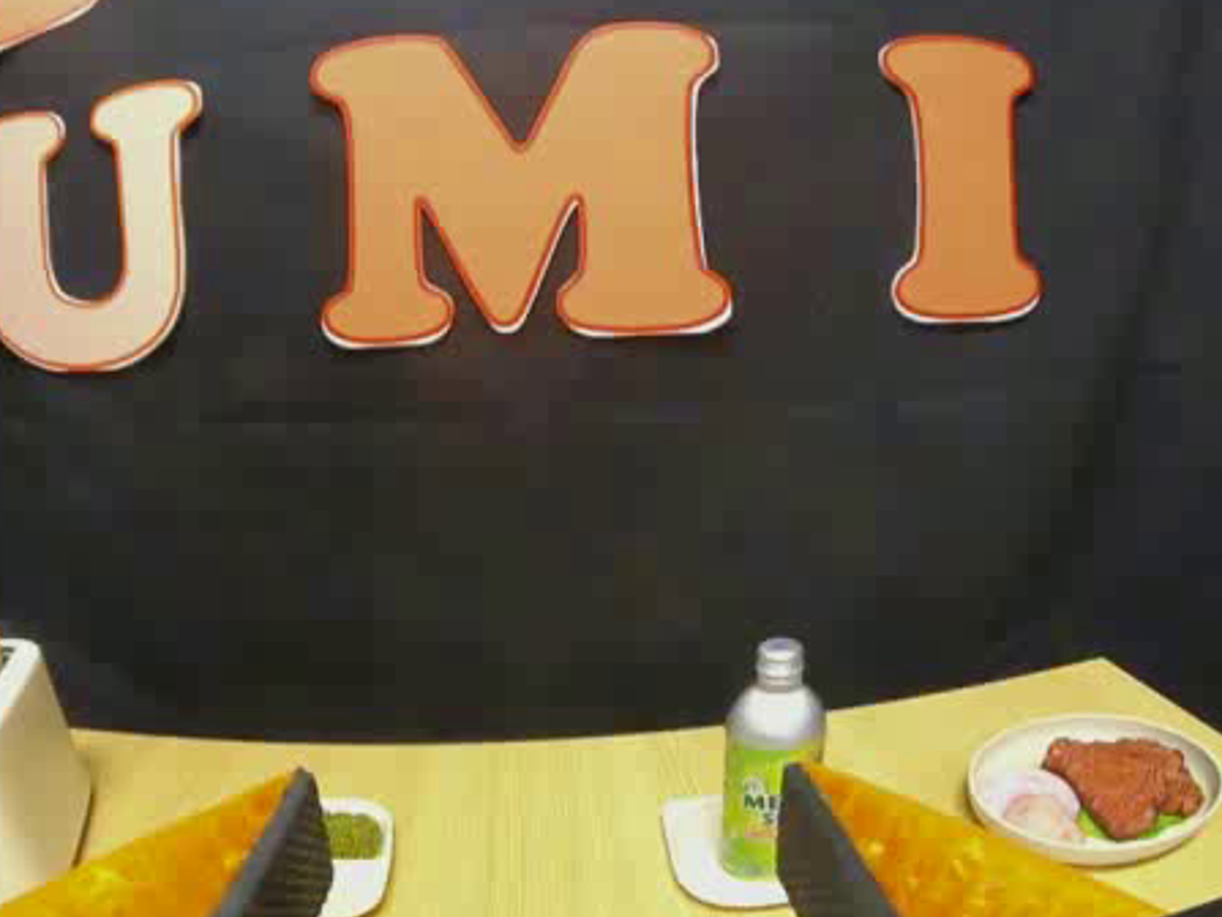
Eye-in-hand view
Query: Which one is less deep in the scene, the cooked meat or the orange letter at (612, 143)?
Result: the cooked meat
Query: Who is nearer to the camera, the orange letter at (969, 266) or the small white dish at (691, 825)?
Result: the small white dish
